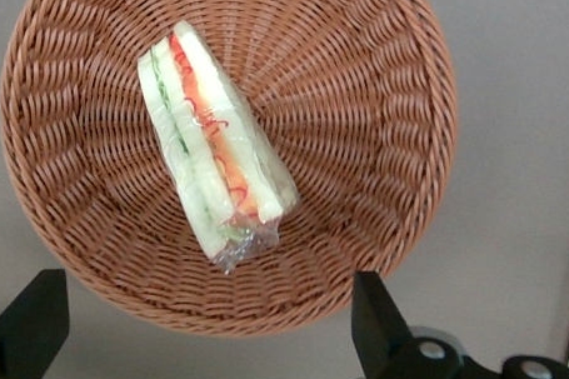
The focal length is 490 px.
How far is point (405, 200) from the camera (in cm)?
32.1
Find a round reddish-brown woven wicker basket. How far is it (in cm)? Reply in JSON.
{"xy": [372, 41], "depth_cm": 33.2}
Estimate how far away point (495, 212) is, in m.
0.37
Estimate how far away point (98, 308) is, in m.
0.40
